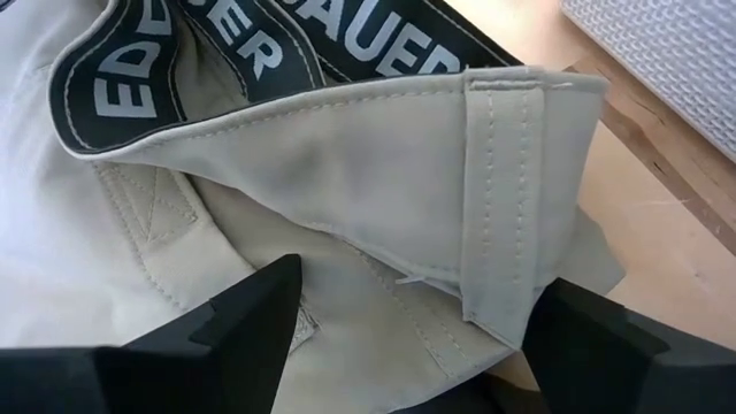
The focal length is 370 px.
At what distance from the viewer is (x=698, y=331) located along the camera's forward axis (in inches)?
5.60

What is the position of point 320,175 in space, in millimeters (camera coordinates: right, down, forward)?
(-11, -8, 87)

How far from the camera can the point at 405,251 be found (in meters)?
0.083

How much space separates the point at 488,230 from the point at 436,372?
4.6 cm

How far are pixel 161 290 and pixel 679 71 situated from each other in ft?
0.705

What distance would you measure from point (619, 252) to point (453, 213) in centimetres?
12.5

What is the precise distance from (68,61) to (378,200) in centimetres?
10.3

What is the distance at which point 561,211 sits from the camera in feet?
0.248

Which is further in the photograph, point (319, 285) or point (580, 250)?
point (580, 250)

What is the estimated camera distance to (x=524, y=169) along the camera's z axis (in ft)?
0.234

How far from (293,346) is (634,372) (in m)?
0.083

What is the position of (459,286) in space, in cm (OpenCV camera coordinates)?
(2.0, 1.7, 8.2)

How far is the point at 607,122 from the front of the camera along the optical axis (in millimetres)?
183

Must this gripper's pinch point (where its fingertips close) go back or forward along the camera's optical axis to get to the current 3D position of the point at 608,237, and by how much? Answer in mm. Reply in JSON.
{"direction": "forward", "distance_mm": 55}

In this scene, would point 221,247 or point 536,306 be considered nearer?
point 536,306

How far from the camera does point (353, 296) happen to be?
0.350 feet

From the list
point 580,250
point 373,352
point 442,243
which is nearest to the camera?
point 442,243

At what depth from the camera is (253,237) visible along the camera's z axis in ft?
0.379

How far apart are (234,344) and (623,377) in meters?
0.067

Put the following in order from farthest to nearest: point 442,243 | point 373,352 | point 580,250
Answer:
point 580,250
point 373,352
point 442,243

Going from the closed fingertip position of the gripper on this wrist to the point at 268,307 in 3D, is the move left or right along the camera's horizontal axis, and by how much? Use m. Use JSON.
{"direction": "left", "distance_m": 0.032}

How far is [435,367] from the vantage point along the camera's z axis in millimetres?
100

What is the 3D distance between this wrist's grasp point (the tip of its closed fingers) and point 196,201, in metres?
0.070

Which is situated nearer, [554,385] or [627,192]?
[554,385]

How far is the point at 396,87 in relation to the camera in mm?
74

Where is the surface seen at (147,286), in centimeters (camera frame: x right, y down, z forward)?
(-7.0, 2.4, 11.6)

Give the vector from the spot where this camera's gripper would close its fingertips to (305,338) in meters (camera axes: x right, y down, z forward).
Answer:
(-0.029, 0.020, 0.000)
